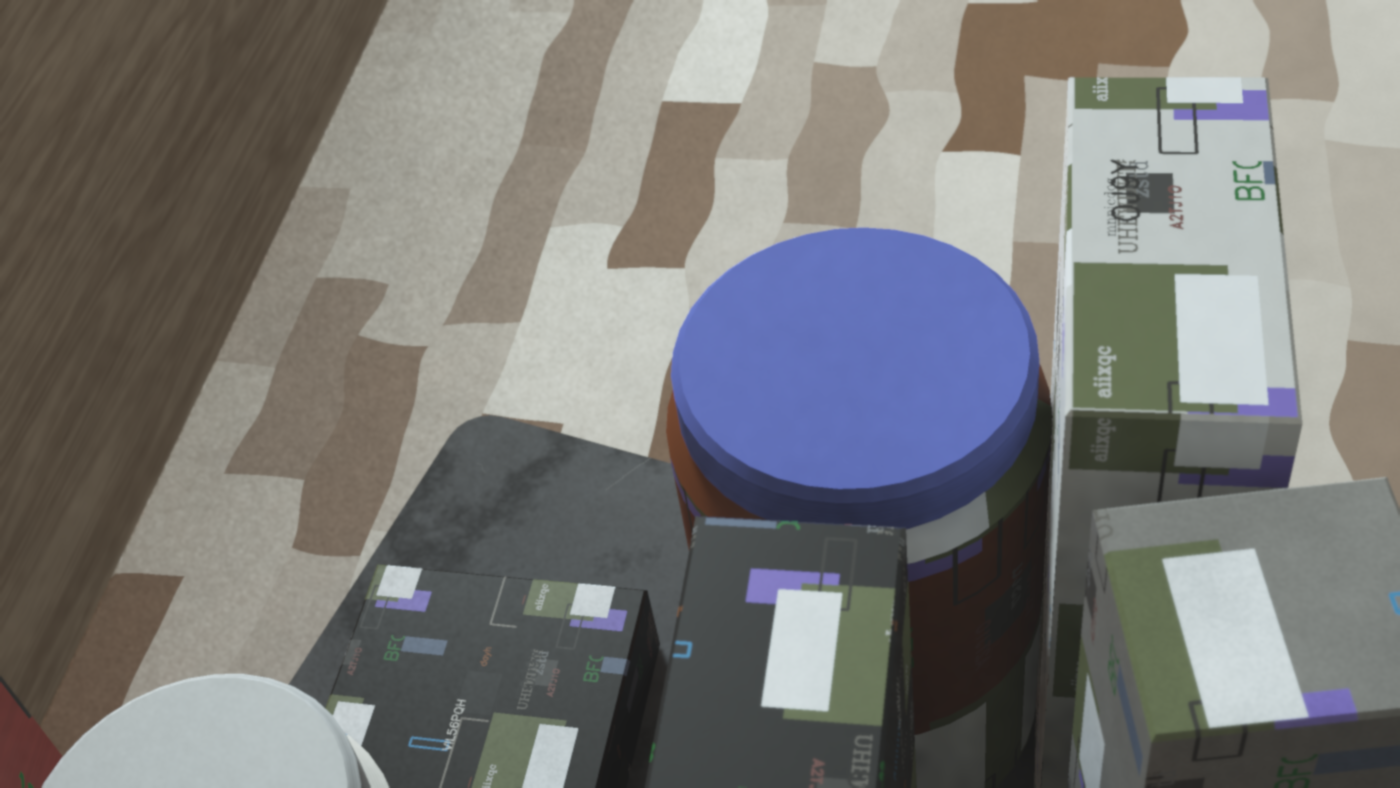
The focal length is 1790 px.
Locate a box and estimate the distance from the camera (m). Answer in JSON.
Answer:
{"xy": [1159, 332], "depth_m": 0.299}

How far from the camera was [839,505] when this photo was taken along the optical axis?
1.153ft

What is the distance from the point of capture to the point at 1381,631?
0.839ft

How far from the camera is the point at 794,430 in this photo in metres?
0.361

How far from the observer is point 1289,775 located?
0.259 metres

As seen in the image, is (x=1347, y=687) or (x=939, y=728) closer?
(x=1347, y=687)

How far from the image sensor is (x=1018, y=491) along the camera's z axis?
0.369 meters

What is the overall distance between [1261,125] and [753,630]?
13.4cm

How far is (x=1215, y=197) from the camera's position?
318mm

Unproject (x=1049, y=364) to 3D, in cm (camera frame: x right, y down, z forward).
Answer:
(10.7, -0.9, 55.0)

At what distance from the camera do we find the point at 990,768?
1.454 feet

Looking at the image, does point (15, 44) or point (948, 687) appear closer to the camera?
point (948, 687)

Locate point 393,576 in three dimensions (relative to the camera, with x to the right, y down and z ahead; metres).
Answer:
(-0.084, 0.050, 0.490)

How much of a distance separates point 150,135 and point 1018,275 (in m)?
0.700

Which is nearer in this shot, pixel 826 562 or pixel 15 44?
pixel 826 562

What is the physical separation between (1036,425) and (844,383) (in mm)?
43

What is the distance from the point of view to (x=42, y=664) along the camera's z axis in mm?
1031

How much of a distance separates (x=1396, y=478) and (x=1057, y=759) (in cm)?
18.9
